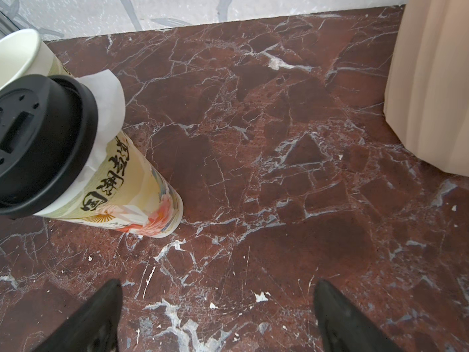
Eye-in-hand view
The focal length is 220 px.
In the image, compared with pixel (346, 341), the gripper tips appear higher.
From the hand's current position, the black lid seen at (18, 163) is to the left.
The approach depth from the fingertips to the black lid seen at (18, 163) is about 0.04m.
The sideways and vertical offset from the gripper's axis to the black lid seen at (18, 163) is 0.10m to the left and 0.04m up.
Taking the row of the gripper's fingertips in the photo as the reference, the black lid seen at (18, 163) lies above it.
